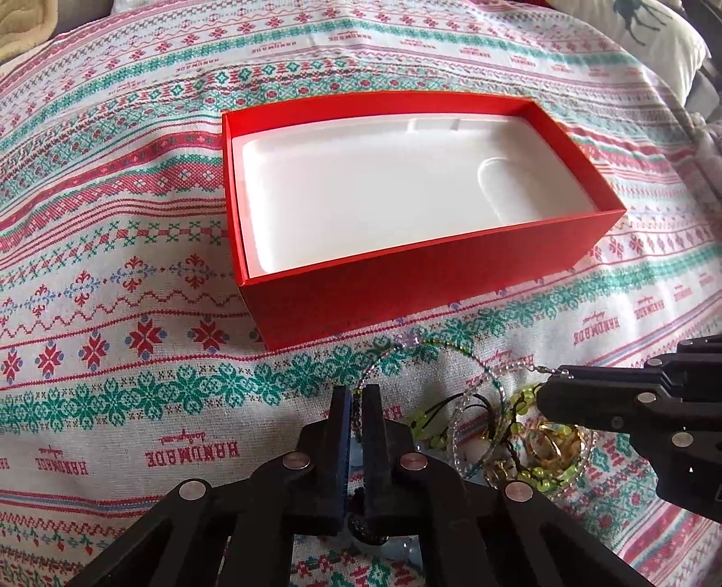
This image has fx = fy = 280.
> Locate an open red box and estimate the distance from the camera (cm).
(432, 280), 12 centimeters
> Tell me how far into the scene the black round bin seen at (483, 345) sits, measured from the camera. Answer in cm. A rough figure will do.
The camera can't see the black round bin from here.
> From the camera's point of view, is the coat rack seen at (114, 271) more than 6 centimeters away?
I can't answer that: there isn't a coat rack in the photo.
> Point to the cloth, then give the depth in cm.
(113, 316), 12 centimeters
